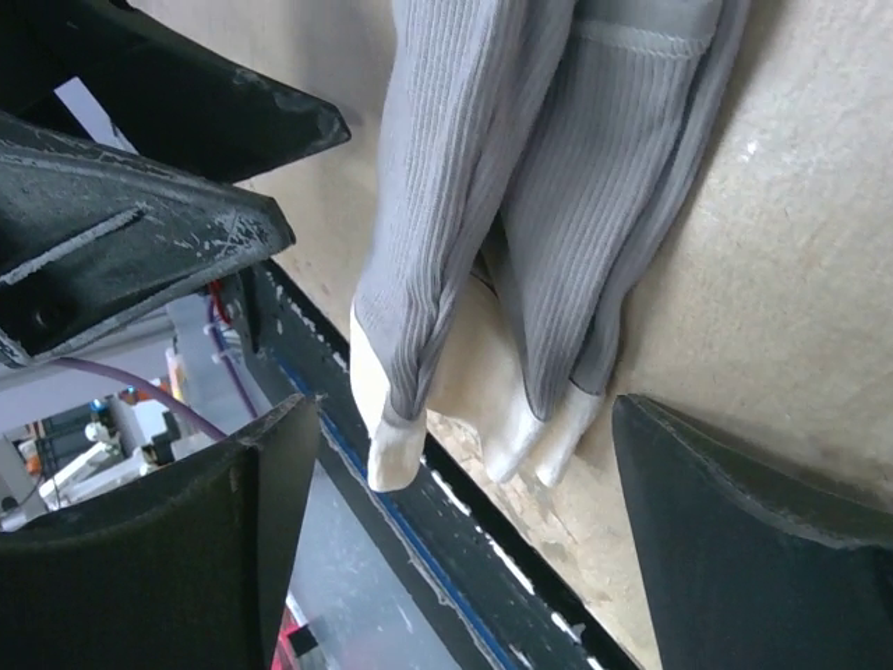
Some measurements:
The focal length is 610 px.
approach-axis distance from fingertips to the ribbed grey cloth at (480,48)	2 cm
